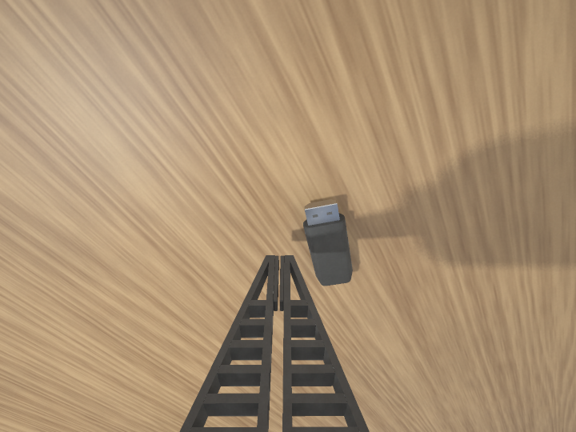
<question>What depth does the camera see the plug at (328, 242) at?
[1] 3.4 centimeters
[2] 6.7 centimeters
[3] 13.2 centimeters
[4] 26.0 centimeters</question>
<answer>[3] 13.2 centimeters</answer>
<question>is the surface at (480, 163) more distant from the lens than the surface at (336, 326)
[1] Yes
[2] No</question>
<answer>[2] No</answer>
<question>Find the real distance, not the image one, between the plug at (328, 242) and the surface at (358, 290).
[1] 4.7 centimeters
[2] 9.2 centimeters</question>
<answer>[1] 4.7 centimeters</answer>
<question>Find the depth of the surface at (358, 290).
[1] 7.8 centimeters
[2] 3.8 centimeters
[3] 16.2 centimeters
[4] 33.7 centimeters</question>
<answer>[3] 16.2 centimeters</answer>
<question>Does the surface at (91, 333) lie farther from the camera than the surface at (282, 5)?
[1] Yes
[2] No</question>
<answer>[1] Yes</answer>
